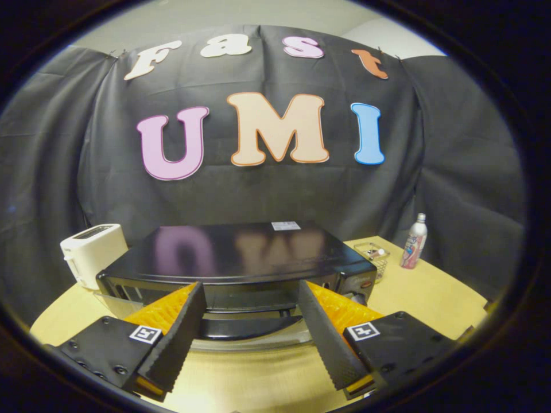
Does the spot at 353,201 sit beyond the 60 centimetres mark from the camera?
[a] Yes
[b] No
[a]
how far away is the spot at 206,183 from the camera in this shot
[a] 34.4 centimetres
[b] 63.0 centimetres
[b]
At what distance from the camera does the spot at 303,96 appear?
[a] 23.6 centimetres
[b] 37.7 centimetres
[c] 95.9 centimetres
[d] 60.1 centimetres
[d]
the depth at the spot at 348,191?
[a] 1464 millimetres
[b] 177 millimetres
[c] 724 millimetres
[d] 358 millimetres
[c]
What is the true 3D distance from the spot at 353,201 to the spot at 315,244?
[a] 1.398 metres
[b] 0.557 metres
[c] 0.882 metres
[b]
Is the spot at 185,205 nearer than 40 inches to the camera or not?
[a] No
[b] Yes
[b]
